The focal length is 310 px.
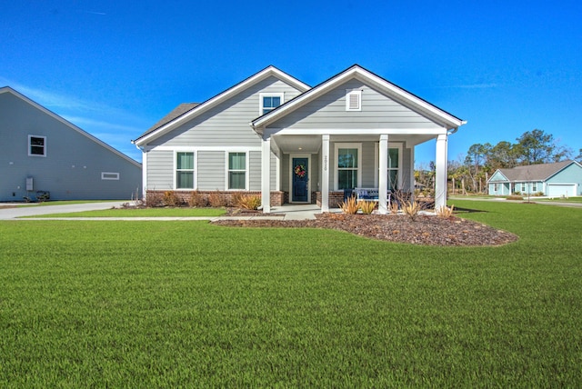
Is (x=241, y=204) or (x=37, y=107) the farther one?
(x=37, y=107)

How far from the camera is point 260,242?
636cm

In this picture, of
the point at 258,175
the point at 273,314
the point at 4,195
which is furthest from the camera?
the point at 4,195

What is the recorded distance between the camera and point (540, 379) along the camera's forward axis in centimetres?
201

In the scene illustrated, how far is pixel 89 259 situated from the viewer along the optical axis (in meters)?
4.94

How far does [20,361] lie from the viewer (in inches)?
86.0

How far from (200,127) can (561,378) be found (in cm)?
1548

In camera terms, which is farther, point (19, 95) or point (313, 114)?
point (19, 95)

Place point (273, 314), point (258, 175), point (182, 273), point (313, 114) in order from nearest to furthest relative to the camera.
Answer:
1. point (273, 314)
2. point (182, 273)
3. point (313, 114)
4. point (258, 175)

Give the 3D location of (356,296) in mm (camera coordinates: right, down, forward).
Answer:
(733, 1137, 3391)

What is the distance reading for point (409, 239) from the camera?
659 centimetres

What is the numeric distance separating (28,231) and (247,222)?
5.44 meters

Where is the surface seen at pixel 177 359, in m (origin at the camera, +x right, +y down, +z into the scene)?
(-0.82, 1.20, 2.21)

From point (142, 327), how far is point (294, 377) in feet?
4.90

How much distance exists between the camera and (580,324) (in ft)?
9.09

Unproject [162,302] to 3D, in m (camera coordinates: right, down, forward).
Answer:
(-1.37, 1.15, 3.25)

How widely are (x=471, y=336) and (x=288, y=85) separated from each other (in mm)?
15289

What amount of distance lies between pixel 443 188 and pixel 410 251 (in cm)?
702

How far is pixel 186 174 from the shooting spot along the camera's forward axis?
15500mm

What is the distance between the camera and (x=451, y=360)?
2.20m

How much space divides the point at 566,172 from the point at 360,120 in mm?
51227

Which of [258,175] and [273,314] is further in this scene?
[258,175]

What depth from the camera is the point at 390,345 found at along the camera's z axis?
2.39 m
